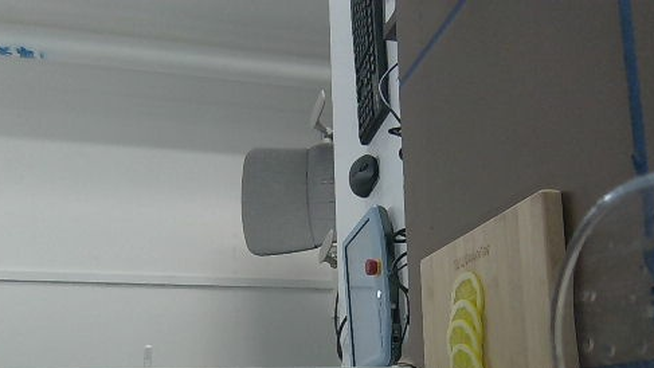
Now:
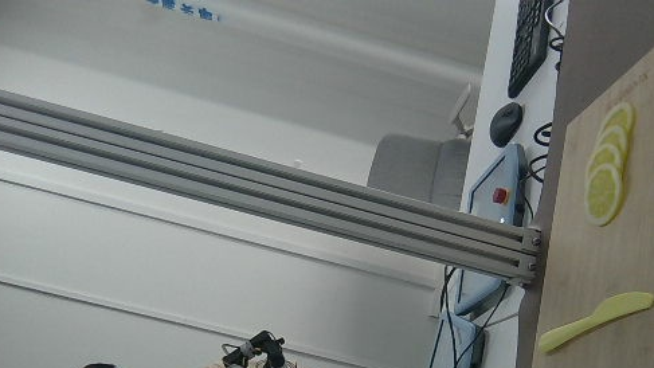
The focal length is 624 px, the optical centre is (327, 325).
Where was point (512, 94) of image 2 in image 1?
[364, 141]
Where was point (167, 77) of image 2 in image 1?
[1, 123]
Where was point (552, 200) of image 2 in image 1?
[420, 337]
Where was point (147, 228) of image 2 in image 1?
[18, 294]
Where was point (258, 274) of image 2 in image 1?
[150, 315]
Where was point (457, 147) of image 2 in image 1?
[324, 151]
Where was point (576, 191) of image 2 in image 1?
[442, 347]
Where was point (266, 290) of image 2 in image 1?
[163, 330]
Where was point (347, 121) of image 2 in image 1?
[207, 134]
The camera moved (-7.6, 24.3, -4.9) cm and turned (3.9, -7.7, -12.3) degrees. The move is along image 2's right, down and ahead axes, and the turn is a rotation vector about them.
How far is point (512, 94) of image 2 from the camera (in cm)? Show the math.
In image 1: (364, 141)
Lens distortion: small
Corrected for the turn = (364, 141) rotated by (-3.9, 7.7, 12.3) degrees = (482, 204)
Disparity in y = 204 - 94 = 110 px
Pixels from centre = 204 - 325 = -121 px
Depth = (focal length * move down - pixels from centre * move ahead) / disparity = (624 * 24.3 - (-121) * (-4.9)) / 110 = (15163.2 - 592.9) / 110 = 14570.3 / 110 = 132.5 cm
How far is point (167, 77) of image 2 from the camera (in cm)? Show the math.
In image 1: (1, 123)
Lens distortion: small
Corrected for the turn = (1, 123) rotated by (-3.9, 7.7, 12.3) degrees = (148, 127)
Disparity in y = 127 - 77 = 50 px
Pixels from centre = 127 - 325 = -198 px
Depth = (focal length * move down - pixels from centre * move ahead) / disparity = (624 * 24.3 - (-198) * (-4.9)) / 50 = (15163.2 - 970.2) / 50 = 14193 / 50 = 283.9 cm
